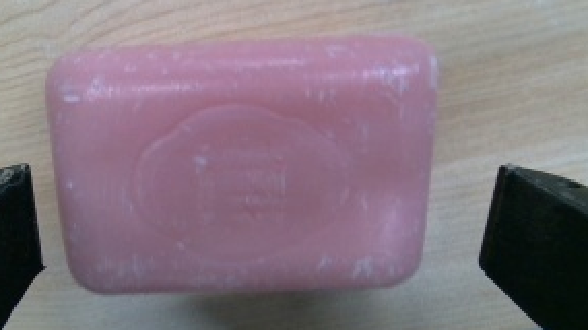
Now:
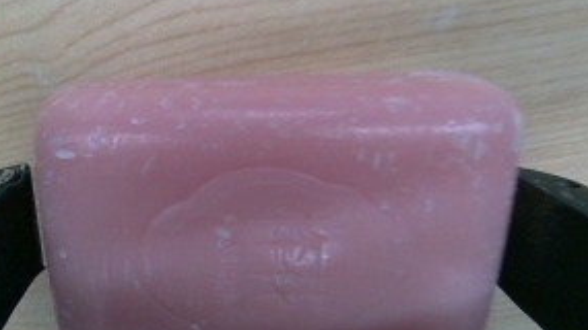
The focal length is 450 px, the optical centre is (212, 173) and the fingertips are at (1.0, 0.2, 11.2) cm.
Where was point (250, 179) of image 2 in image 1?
[222, 117]
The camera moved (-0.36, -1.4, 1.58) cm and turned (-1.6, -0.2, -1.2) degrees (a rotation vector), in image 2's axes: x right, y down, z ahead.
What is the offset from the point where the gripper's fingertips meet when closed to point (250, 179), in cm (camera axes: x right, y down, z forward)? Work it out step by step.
Same point in image 1: (222, 117)
Lens distortion: small
Corrected for the turn = (222, 117) rotated by (1.6, 0.2, 1.2) degrees = (225, 104)
Disparity in y = 104 - 179 = -75 px
Pixels from centre = 104 - 173 = -69 px
Depth = (focal length × move down - pixels from centre × move ahead) / disparity = (450 × (-1.4) - (-69) × 1.58) / (-75) = (-630 - (-109.02)) / (-75) = -520.98 / (-75) = 6.9 cm
Right of the camera = (x - centre x) × depth / focal length = (250 - 212) × 6.9 / 450 = 0.6 cm
Down from the camera = (y - centre y) × depth / focal length = (179 - 173) × 6.9 / 450 = 0.1 cm
From the fingertips = (right, down, depth) - fingertips = (0.6, 0.1, 6.9) - (1.0, 0.2, 11.2) = (-0.4, -0.1, -4.3) cm
Between the fingers? maybe
